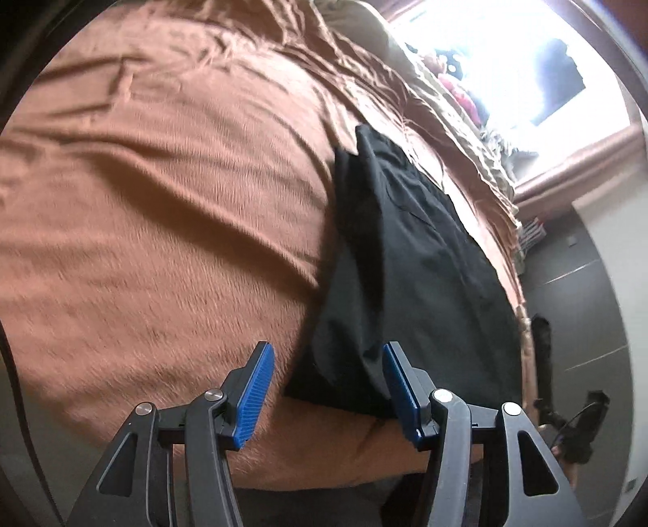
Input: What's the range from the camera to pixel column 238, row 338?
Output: roughly 0.127m
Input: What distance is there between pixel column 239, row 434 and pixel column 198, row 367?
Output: roughly 0.059m
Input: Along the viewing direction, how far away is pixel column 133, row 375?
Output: roughly 0.084m
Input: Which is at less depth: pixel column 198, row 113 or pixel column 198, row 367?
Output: pixel column 198, row 367
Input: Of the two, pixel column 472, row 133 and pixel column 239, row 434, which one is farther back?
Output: pixel column 472, row 133
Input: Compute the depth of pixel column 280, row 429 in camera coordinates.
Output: roughly 0.121m
